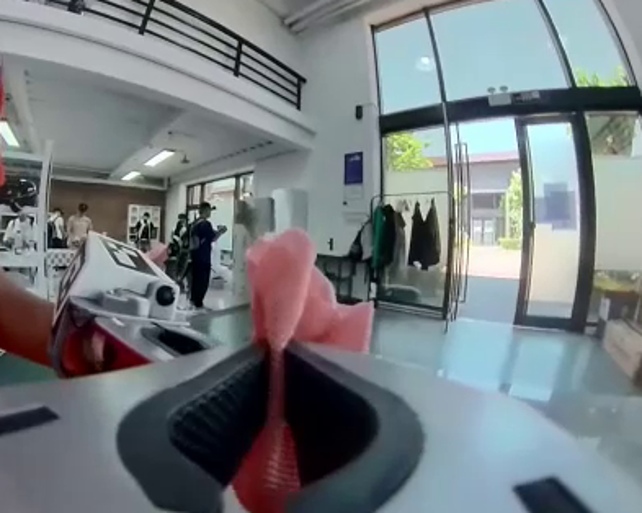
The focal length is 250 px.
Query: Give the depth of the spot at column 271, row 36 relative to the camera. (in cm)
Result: Approx. 288.8 cm.
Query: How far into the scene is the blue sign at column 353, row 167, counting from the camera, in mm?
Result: Approx. 3223 mm.
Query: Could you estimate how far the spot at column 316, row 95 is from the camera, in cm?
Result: Approx. 339.3 cm.
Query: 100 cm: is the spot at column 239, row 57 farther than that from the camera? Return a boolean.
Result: True
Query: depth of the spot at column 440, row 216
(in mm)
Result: Approx. 2918 mm.
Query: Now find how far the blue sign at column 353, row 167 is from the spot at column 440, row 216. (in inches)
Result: Approx. 50.7 in.
